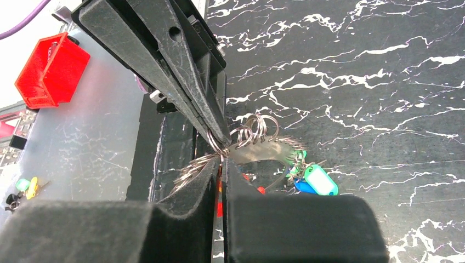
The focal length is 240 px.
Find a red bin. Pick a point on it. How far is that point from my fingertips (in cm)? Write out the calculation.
Where the fingertips would meet: at (220, 162), depth: about 14.9 cm
Red bin: at (52, 71), depth: about 54.5 cm
Forward = object depth - fingertip depth = 54.5 - 14.9 = 39.6 cm
Right of the fingertips: about -41.1 cm
Down from the fingertips: about -16.2 cm
Straight-line distance = sqrt(forward^2 + right^2 + down^2) = sqrt(39.6^2 + (-41.1)^2 + (-16.2)^2) = 59.3 cm
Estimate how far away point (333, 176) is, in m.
0.28
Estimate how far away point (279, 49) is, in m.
0.39
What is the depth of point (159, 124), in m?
0.43
